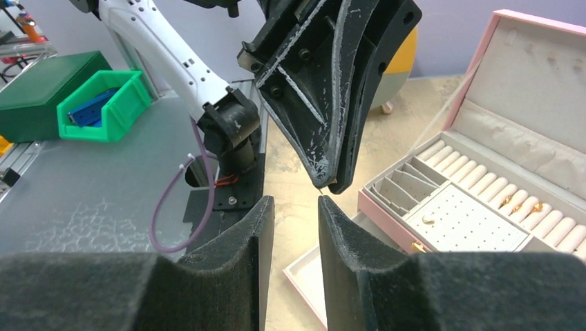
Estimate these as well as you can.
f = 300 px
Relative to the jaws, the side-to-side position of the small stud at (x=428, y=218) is 0.159 meters to the right.
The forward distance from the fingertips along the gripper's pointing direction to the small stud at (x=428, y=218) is 0.098 meters.
